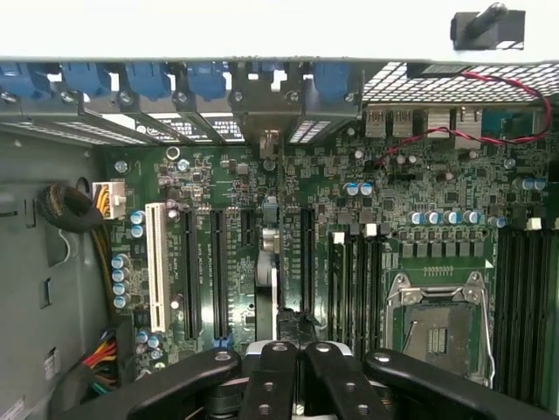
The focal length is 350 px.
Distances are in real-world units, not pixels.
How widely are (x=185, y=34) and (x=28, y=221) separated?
13.9 centimetres

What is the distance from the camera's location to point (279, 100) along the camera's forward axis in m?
0.124

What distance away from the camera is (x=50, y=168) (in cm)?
18.2

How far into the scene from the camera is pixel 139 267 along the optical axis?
0.237 m

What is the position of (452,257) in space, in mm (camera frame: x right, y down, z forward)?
(126, 31, 247)

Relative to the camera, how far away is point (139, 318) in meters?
0.238

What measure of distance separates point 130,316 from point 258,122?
6.74 inches

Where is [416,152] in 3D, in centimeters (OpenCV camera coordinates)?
(9.5, -4.3, 23.8)

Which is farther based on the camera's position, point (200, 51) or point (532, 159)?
point (532, 159)

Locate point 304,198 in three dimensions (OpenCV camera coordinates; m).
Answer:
(0.018, -0.011, 0.239)

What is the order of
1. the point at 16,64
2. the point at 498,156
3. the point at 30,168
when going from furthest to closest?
the point at 498,156 → the point at 30,168 → the point at 16,64

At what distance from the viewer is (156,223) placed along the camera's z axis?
8.86 inches

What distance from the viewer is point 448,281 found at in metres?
0.248

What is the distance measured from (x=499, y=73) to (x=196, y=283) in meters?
0.207

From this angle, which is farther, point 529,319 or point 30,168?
point 529,319

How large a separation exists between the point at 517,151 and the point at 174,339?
0.278m

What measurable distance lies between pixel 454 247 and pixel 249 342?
160mm

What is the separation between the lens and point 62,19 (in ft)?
0.264

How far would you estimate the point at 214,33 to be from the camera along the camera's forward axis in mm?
82

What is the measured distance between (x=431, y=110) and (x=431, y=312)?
14.2 cm

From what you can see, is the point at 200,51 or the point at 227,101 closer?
the point at 200,51

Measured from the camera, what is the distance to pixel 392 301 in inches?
9.68

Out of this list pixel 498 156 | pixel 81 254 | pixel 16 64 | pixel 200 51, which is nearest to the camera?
pixel 200 51
